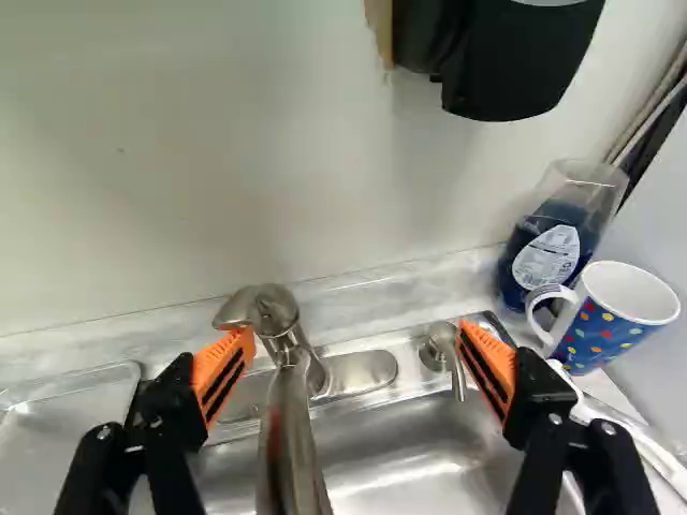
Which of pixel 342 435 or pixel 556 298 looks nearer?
pixel 556 298

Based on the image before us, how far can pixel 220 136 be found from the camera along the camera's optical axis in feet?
0.759

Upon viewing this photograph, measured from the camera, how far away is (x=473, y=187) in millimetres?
324

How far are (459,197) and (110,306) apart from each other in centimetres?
48.6

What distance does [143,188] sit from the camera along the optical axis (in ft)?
0.813

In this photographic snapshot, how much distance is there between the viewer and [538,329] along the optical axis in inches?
13.37

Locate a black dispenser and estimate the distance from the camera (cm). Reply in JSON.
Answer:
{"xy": [516, 55], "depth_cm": 14.7}

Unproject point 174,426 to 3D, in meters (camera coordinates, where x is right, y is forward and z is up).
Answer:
(-0.073, 0.104, -0.065)

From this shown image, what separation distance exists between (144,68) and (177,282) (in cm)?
23.5

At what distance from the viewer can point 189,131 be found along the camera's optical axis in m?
0.224

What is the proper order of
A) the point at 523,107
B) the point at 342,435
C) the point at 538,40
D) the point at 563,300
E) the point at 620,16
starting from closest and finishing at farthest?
the point at 538,40
the point at 523,107
the point at 620,16
the point at 563,300
the point at 342,435

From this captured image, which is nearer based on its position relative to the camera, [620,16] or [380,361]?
[620,16]

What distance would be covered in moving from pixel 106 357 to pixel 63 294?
10.9 centimetres

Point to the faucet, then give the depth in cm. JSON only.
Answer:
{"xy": [289, 429], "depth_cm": 14.8}

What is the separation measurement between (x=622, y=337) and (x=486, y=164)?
0.770 ft

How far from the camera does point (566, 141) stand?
302 millimetres

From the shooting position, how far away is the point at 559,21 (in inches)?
5.44

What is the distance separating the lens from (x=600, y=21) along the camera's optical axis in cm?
21.9

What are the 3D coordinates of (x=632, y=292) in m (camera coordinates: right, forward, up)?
(0.306, 0.274, -0.027)
